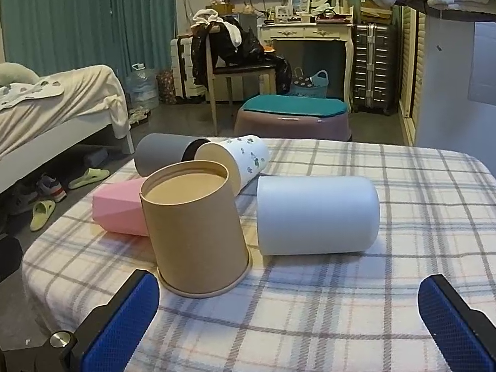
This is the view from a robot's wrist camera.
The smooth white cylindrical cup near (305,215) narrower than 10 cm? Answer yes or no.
Yes

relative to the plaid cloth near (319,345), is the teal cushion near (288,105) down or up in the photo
Up

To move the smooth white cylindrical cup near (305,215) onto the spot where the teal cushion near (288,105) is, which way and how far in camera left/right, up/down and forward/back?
Left 1.7 cm; up 25.8 cm; forward 65.6 cm

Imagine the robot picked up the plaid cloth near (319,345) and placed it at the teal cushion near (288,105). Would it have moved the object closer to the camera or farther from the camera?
Farther

